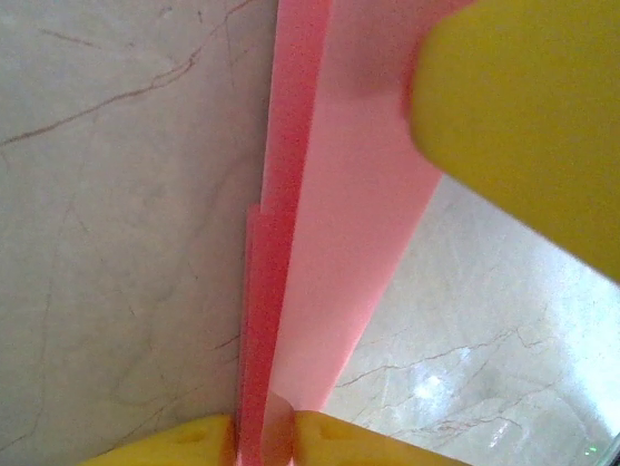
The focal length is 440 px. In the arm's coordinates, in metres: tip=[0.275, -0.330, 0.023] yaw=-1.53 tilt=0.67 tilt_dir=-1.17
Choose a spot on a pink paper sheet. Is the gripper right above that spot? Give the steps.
Pink paper sheet: pixel (348, 184)
Going straight down, the gripper lands at: (261, 434)
Error right in the picture ≈ 0.016 m
Error up in the picture ≈ 0.051 m
Picture right, in the arm's axes = (cos(yaw), sin(yaw)) = (cos(-1.53), sin(-1.53)) = (0.041, -0.999)
Picture up, in the arm's axes = (-sin(yaw), cos(yaw)) = (0.999, 0.041)
Move = error right × picture right + error up × picture up = 0.016 × (0.041, -0.999) + 0.051 × (0.999, 0.041) = (0.052, -0.014) m
Target = tip + move = (0.275, -0.330) + (0.052, -0.014) = (0.327, -0.344) m
Length of the move = √(0.052² + (-0.014)²) = 0.054 m
Lined up (within 0.02 m)? 0.054 ≥ 0.02, so no
